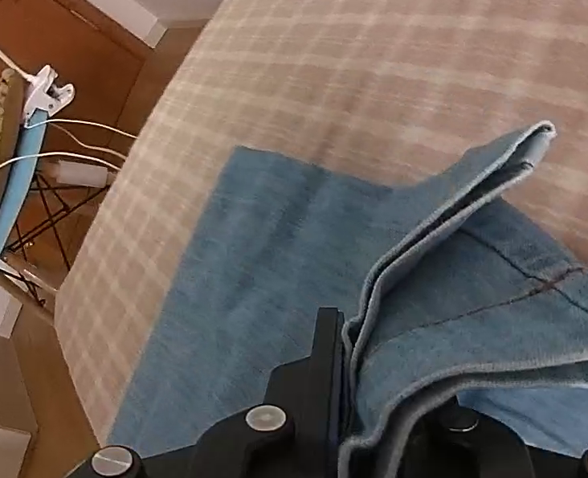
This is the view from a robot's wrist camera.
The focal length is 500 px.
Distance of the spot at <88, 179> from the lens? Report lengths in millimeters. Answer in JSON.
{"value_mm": 974}

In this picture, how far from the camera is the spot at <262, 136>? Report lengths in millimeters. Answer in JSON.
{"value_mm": 371}

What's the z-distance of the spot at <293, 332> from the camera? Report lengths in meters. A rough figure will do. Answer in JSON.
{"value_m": 0.27}

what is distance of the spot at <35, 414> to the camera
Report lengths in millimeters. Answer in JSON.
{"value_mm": 1416}

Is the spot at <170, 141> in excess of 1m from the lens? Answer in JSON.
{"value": false}

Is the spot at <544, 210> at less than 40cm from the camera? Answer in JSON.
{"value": true}

